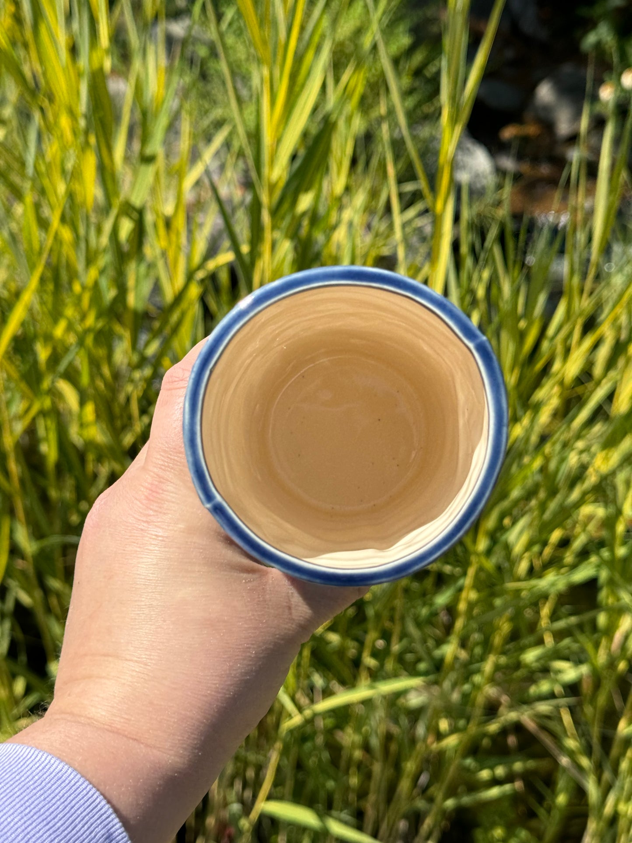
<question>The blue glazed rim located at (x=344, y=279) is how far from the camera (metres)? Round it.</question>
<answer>0.23m, roughly.</answer>
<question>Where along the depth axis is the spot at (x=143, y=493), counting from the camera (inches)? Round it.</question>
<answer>About 10in from the camera.</answer>
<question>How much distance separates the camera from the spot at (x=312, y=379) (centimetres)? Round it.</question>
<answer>Maybe 30cm.</answer>
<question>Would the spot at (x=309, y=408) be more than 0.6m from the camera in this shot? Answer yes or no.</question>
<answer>No</answer>
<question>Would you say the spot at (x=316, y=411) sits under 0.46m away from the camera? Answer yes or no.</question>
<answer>Yes</answer>
